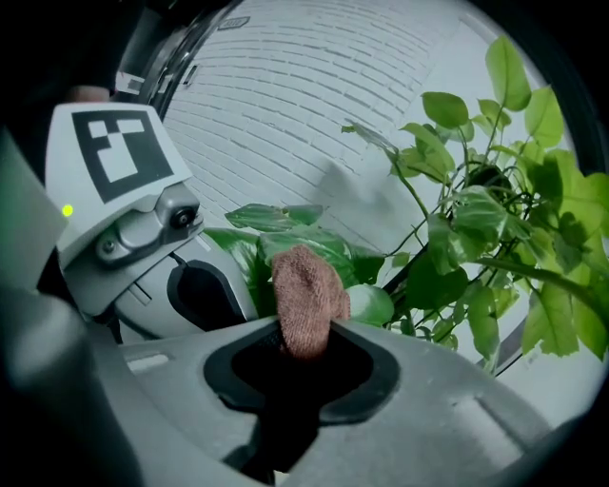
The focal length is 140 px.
Where in the image do you see the cloth, and how far from the camera (in centimetres)? (Use "n/a" if it's out of view.)
(x=307, y=299), 8.5 cm
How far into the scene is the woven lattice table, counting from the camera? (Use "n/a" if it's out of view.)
n/a
